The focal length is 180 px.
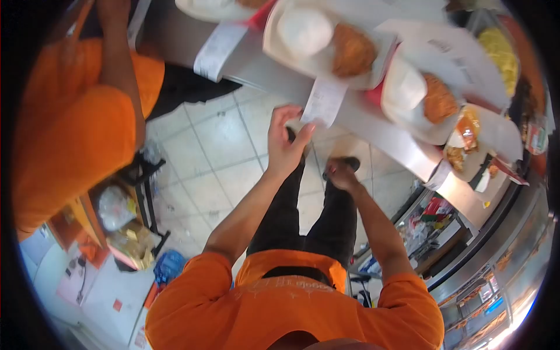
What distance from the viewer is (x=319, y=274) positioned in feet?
1.391

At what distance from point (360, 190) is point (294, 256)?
0.277 metres

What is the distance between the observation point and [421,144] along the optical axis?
0.982ft

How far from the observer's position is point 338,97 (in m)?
0.276

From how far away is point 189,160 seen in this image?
4.250 feet

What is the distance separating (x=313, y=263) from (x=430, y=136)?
0.460 metres

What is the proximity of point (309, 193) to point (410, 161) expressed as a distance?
1.071 m

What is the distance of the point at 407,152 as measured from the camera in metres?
0.315

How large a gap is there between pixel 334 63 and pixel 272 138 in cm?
17.2

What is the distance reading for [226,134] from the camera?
3.865ft

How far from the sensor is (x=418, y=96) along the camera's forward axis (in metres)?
0.209

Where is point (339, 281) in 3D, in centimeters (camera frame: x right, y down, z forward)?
(16.6, 33.3, 47.7)

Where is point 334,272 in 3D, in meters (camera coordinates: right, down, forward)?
(0.146, 0.296, 0.480)

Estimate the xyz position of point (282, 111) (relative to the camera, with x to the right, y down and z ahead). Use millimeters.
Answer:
(-6, -112, 301)

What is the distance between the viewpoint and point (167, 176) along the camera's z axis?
139.8 cm

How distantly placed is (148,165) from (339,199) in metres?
1.526

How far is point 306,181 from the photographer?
4.382 feet
